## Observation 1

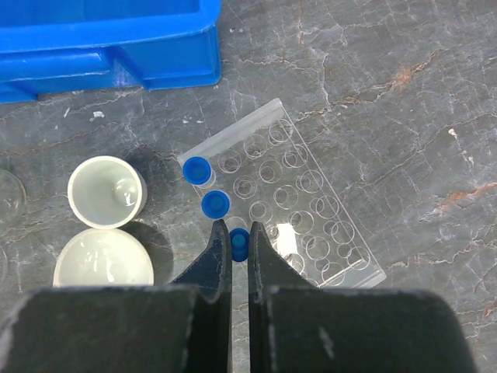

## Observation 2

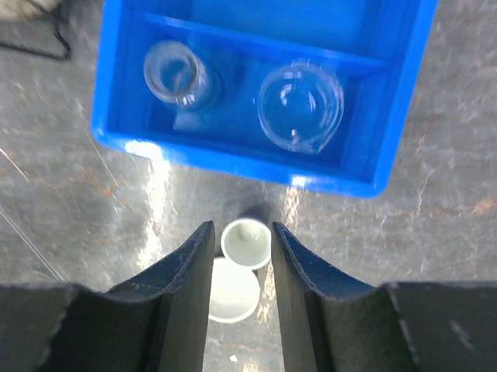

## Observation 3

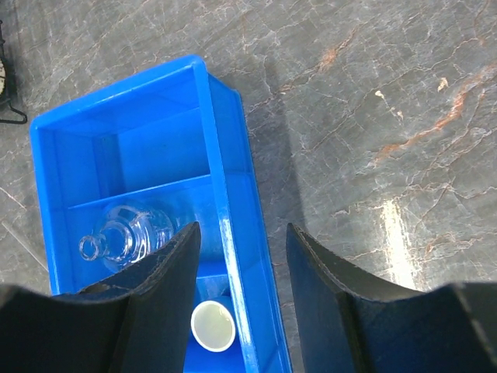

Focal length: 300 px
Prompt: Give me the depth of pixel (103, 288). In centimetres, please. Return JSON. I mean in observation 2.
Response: {"value_cm": 31.0}

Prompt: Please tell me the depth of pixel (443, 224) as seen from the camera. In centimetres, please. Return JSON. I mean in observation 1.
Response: {"value_cm": 22.7}

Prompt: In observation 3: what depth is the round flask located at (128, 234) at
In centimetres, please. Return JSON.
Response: {"value_cm": 28.0}

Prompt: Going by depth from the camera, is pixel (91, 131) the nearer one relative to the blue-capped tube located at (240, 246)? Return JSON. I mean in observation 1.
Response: {"value": false}

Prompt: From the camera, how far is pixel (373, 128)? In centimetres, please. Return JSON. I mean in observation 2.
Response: {"value_cm": 21.4}

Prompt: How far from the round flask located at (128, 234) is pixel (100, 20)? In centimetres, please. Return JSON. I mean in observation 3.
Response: {"value_cm": 27.5}

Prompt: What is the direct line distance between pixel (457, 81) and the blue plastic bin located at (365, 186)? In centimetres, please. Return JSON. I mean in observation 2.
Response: {"value_cm": 15.8}

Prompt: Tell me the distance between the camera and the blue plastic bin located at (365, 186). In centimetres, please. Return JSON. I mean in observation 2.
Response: {"value_cm": 19.8}

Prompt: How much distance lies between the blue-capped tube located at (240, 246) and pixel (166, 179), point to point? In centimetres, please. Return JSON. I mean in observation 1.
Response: {"value_cm": 12.7}

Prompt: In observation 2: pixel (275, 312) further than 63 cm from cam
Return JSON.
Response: {"value": false}

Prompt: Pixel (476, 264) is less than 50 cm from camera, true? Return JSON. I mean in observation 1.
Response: {"value": true}

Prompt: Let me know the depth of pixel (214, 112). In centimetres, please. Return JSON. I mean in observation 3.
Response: {"value_cm": 22.4}

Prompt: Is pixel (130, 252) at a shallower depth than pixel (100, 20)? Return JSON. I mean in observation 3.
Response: {"value": true}

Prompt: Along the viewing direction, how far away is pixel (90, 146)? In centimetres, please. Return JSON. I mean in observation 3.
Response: {"value_cm": 34.6}

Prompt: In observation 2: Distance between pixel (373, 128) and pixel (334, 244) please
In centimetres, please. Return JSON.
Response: {"value_cm": 12.6}

